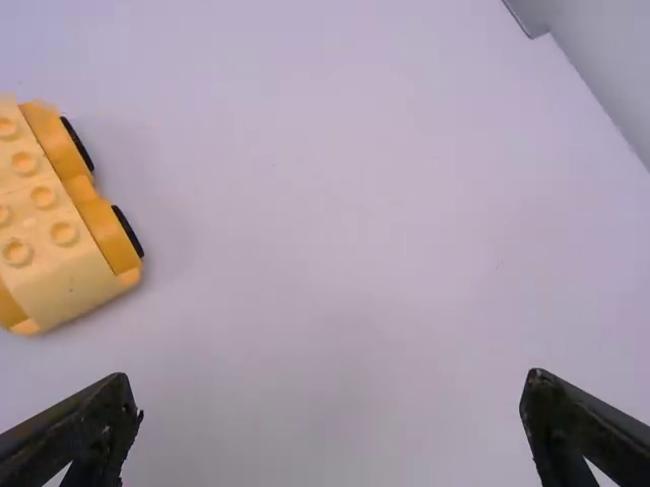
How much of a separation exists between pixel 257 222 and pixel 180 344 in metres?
0.073

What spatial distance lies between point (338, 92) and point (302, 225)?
9.8 centimetres

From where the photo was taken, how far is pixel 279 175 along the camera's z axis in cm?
22.9

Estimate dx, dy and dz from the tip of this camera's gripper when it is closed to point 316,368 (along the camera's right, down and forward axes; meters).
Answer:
(-0.006, 0.028, 0.112)

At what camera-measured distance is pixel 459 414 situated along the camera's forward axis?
0.226m

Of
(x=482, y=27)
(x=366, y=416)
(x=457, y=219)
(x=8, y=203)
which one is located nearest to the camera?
(x=8, y=203)

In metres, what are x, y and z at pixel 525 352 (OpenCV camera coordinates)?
(0.127, 0.067, 0.253)

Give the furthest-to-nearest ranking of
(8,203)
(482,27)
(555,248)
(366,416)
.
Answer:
1. (482,27)
2. (555,248)
3. (366,416)
4. (8,203)

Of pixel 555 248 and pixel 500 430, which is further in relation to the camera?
pixel 555 248

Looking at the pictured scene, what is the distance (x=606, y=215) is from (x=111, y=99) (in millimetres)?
359

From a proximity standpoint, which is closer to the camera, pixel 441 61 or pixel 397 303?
pixel 397 303

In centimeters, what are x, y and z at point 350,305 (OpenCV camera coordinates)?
(1.4, 3.2, 22.2)

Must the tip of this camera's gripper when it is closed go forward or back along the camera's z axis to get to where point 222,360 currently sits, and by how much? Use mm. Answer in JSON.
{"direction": "forward", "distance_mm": 98}

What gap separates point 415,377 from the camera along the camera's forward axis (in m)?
0.223

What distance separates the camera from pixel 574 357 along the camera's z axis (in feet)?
0.869

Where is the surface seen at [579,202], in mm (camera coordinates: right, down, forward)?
(199, -36, 310)

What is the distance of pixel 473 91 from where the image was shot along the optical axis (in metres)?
0.303

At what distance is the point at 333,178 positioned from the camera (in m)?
0.241

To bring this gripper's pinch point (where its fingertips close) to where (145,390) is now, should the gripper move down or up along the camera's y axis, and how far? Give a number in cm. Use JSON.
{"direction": "down", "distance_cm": 2.9}

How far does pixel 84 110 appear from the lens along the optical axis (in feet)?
0.665

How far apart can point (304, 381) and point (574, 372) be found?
0.610 feet

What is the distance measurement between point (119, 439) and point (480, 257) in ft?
0.757

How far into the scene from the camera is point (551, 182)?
0.305 meters

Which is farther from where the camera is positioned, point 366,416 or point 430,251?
point 430,251

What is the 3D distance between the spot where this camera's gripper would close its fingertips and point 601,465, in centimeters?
5.4

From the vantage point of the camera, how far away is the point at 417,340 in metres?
0.230

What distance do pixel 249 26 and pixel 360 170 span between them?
116 mm
